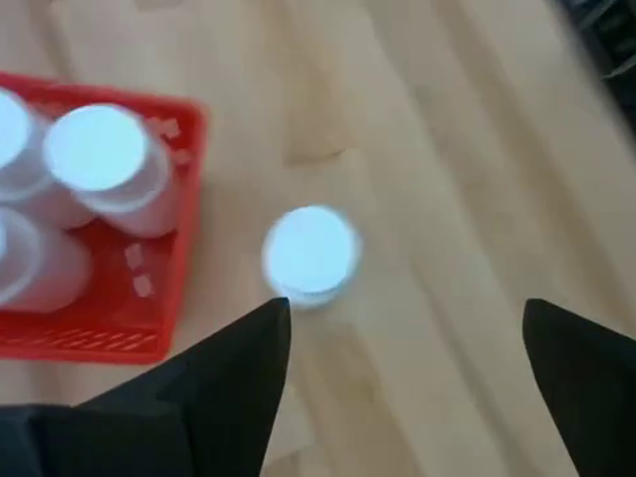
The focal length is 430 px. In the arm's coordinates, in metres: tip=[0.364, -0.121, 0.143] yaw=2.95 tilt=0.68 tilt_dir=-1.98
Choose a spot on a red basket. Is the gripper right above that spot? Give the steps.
Red basket: at (111, 329)
Spot straight below the gripper: (346, 351)
Error right in the picture ≈ -0.120 m
Error up in the picture ≈ 0.008 m
Picture right, in the arm's axes = (cos(yaw), sin(yaw)) = (cos(2.95), sin(2.95)) = (-0.982, 0.190)
Picture up, in the arm's axes = (-sin(yaw), cos(yaw)) = (-0.190, -0.982)
Move = error right · picture right + error up · picture up = -0.120 · (-0.982, 0.190) + 0.008 · (-0.190, -0.982) = (0.116, -0.031) m
Target = tip + move = (0.364, -0.121) + (0.116, -0.031) = (0.480, -0.152) m
Length of the move = √(0.116² + (-0.031)²) = 0.120 m
Lined up (within 0.02 m)? 0.120 ≥ 0.02, so no
